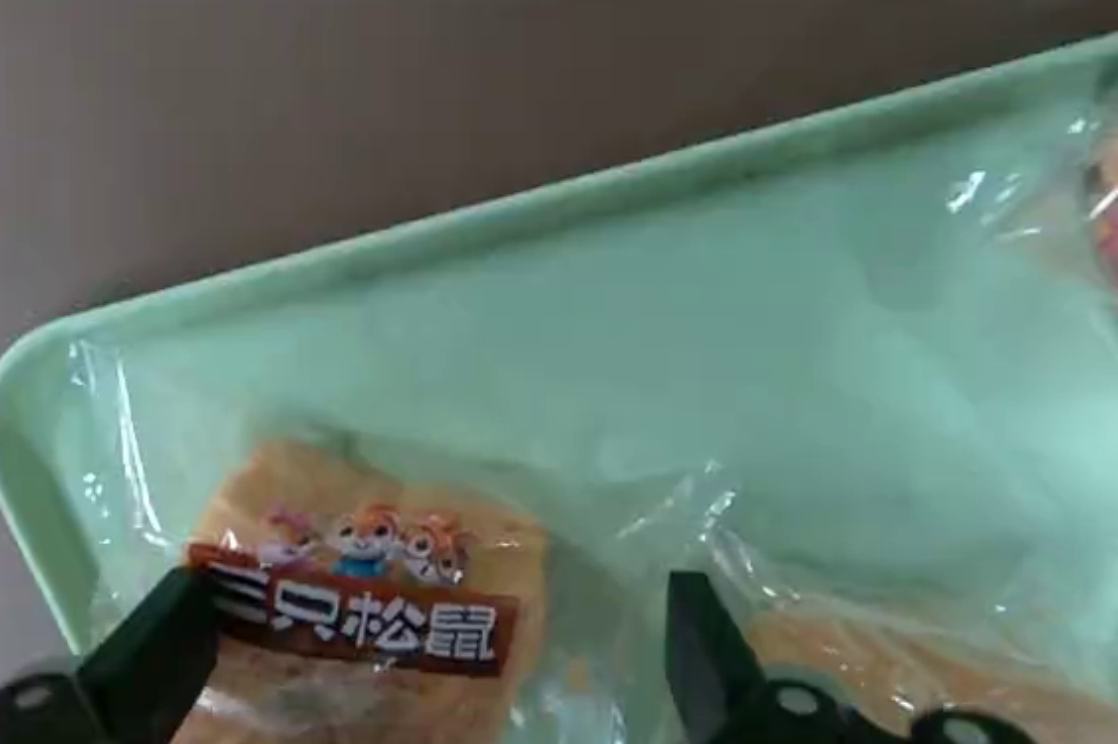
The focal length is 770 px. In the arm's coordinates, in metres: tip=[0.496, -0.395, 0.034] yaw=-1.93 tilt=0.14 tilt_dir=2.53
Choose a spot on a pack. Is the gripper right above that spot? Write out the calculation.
Pack: pixel (368, 610)
Where the gripper would land: (445, 581)
Offset right in the image ~ -0.013 m
Offset up in the image ~ 0.003 m
Image right, in the arm's axes = (cos(yaw), sin(yaw)) = (cos(-1.93), sin(-1.93)) = (-0.352, -0.936)
Image up, in the arm's axes = (-sin(yaw), cos(yaw)) = (0.936, -0.352)
Move = offset right * image right + offset up * image up = -0.013 * (-0.352, -0.936) + 0.003 * (0.936, -0.352) = (0.007, 0.011) m
New position = tip + move = (0.496, -0.395) + (0.007, 0.011) = (0.503, -0.384) m
Distance to move = sqrt(0.007**2 + 0.011**2) = 0.013 m
Lined up (within 0.02 m)? 0.013 < 0.02, so yes
